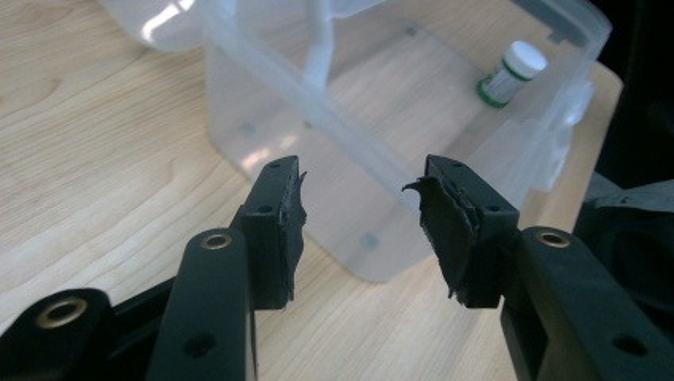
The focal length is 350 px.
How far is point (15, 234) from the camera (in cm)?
17.7
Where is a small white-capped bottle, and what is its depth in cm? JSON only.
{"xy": [523, 64], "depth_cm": 32.6}
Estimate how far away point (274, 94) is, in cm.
17.2
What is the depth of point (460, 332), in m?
0.224
